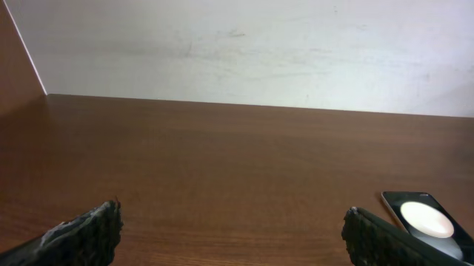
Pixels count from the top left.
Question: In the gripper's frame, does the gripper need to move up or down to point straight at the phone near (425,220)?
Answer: down

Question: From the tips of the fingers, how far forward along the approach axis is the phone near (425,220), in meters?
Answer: 0.154

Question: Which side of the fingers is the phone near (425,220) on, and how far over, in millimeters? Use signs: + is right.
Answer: +240

